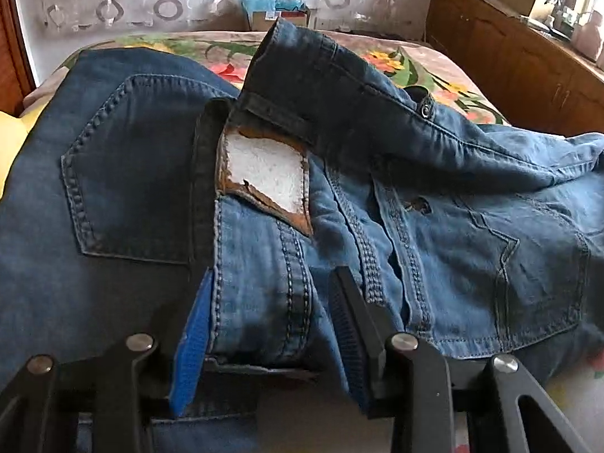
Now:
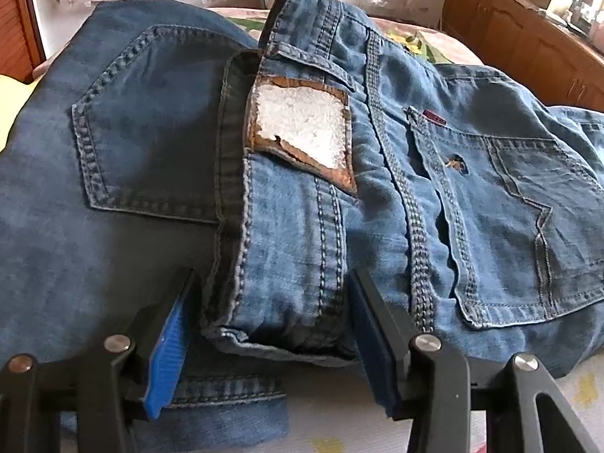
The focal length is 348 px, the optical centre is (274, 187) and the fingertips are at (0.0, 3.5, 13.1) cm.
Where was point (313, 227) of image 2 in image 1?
[279, 260]
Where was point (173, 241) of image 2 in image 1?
[154, 283]
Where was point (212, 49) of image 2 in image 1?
[186, 97]
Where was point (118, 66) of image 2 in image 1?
[101, 117]
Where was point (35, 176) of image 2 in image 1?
[32, 225]
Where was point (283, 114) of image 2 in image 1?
[249, 162]
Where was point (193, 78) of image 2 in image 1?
[169, 127]
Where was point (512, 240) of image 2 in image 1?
[472, 278]
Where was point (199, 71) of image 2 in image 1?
[175, 120]
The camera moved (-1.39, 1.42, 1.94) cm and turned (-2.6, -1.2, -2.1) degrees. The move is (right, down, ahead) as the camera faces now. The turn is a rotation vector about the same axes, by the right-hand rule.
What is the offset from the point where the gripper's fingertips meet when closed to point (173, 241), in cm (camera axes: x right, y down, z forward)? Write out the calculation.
In image 1: (154, 283)
Lens distortion: too large to triangulate
Depth by eye ≈ 13.6 cm
Right of the camera ≈ -4.1 cm
Down from the camera ≈ 2.2 cm
Offset = (right, down, depth) - fingertips = (-4.1, 2.2, 13.6) - (0.0, 3.5, 13.1) = (-4.1, -1.3, 0.5) cm
Between the fingers? maybe
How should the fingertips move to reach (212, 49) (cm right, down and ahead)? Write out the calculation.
In image 1: (186, 97)
Lens distortion: too large to triangulate
Depth by eye ≈ 20.8 cm
Right of the camera ≈ -4.0 cm
Down from the camera ≈ -8.8 cm
Offset = (right, down, depth) - fingertips = (-4.0, -8.8, 20.8) - (0.0, 3.5, 13.1) = (-4.0, -12.3, 7.7) cm
Between the fingers? no
